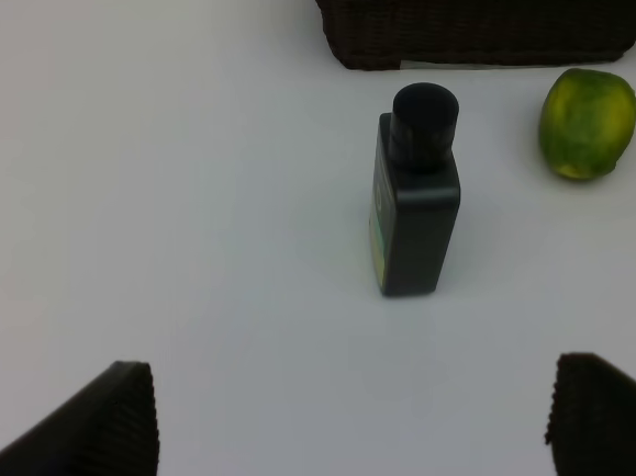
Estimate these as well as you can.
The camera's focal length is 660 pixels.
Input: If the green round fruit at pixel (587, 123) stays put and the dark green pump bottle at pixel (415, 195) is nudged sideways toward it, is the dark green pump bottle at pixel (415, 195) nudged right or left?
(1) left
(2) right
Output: (2)
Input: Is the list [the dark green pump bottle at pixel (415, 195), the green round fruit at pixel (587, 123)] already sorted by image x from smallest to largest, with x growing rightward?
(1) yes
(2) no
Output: (1)
